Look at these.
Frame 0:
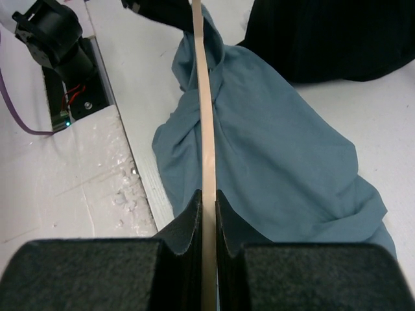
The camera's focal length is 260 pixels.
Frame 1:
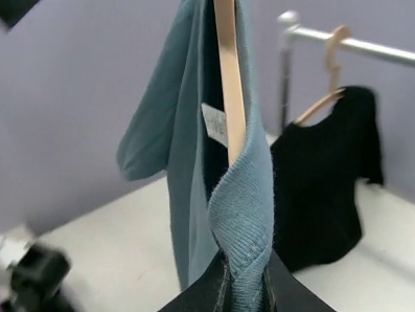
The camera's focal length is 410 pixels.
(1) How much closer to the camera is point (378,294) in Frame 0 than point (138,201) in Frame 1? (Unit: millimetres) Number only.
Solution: 1000
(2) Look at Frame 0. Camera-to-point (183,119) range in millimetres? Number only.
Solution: 378
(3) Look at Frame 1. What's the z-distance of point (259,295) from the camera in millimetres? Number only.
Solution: 109
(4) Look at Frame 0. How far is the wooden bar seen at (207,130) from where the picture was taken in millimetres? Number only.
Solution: 145
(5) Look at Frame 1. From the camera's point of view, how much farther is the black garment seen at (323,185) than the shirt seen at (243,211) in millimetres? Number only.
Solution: 678
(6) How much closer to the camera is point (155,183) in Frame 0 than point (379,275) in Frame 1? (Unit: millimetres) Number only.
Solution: 343
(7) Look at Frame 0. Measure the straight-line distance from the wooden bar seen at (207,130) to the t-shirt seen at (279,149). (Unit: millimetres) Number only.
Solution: 227
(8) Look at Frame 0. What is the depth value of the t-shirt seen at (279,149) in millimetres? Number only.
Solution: 352
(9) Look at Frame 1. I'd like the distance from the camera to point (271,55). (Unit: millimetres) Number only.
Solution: 1178
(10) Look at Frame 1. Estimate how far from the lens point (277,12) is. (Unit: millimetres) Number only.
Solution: 1103
